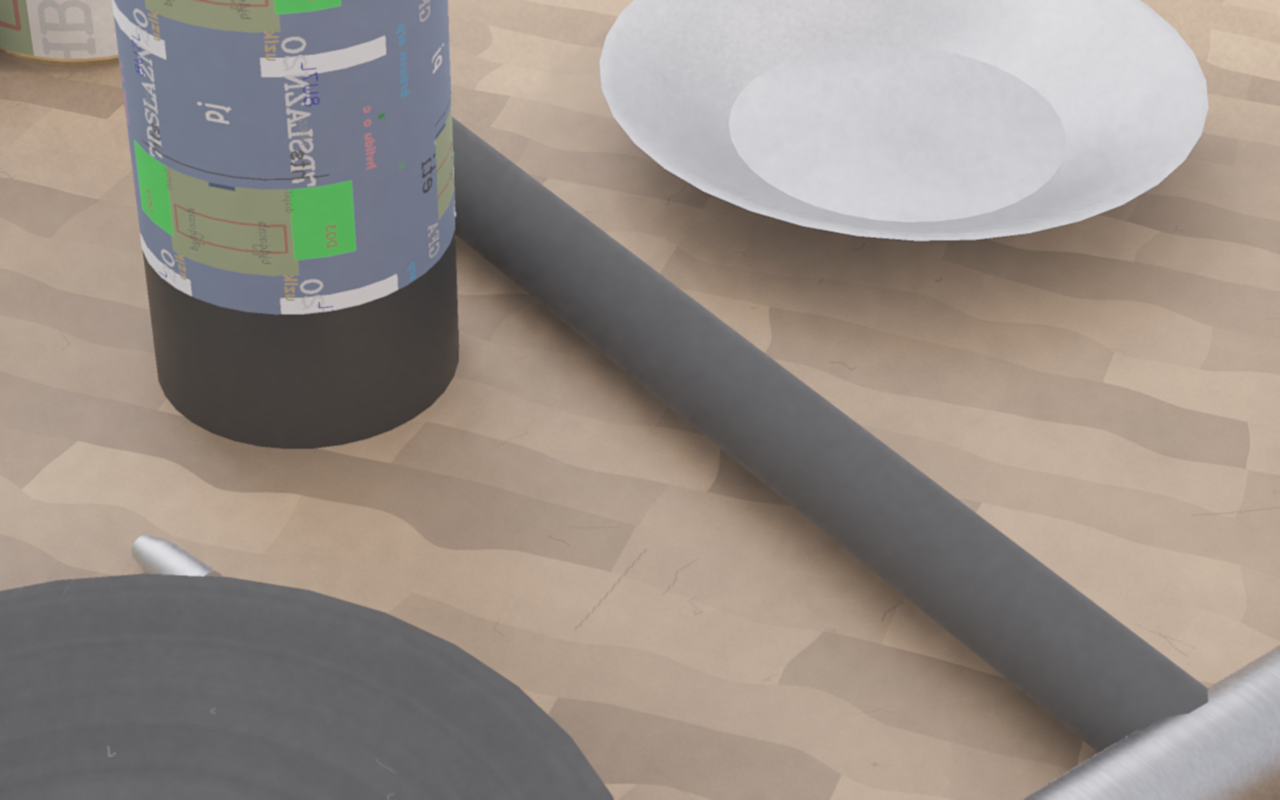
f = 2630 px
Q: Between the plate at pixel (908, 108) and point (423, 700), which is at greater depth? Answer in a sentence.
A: From the camera's viewpoint, the farther of the plate at pixel (908, 108) and point (423, 700) is the plate at pixel (908, 108).
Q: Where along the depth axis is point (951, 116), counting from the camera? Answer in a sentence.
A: The camera sees point (951, 116) at a depth of 75.3 cm.
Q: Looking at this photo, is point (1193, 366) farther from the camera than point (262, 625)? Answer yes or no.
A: yes
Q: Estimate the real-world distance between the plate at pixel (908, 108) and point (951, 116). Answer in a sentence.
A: The plate at pixel (908, 108) and point (951, 116) are 1.3 cm apart.
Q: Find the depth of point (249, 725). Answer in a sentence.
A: The camera's distance to point (249, 725) comes out to 54.6 cm.
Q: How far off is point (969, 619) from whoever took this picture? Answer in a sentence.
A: Point (969, 619) sits 56.5 cm from the camera.
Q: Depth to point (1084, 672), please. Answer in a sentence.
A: The camera is separated from point (1084, 672) by 54.4 cm.
